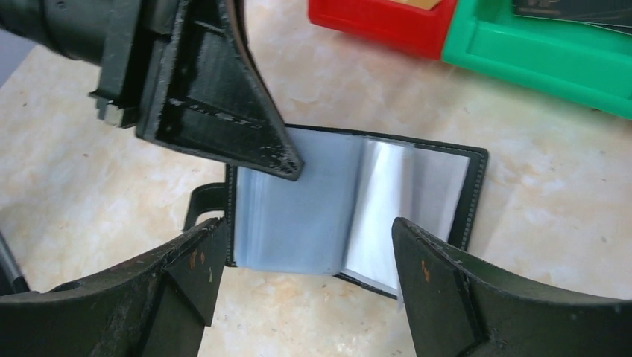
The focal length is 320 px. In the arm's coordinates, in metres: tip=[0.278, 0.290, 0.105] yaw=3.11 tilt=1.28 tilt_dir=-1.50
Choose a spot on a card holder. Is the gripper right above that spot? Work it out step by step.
Card holder: pixel (216, 196)
Where the gripper would land: (344, 250)
Offset right in the picture ≈ -0.066 m
Offset up in the picture ≈ 0.029 m
Picture right, in the arm's axes = (cos(yaw), sin(yaw)) = (cos(3.11), sin(3.11)) = (-1.000, 0.032)
Picture up, in the arm's axes = (-sin(yaw), cos(yaw)) = (-0.032, -1.000)
Move = offset right · picture right + offset up · picture up = -0.066 · (-1.000, 0.032) + 0.029 · (-0.032, -1.000) = (0.065, -0.031) m
Target = tip + move = (0.278, 0.290) + (0.065, -0.031) = (0.343, 0.259) m
Distance to move = √(0.065² + (-0.031)²) = 0.072 m
Lined up (within 0.02 m)? 0.072 ≥ 0.02, so no
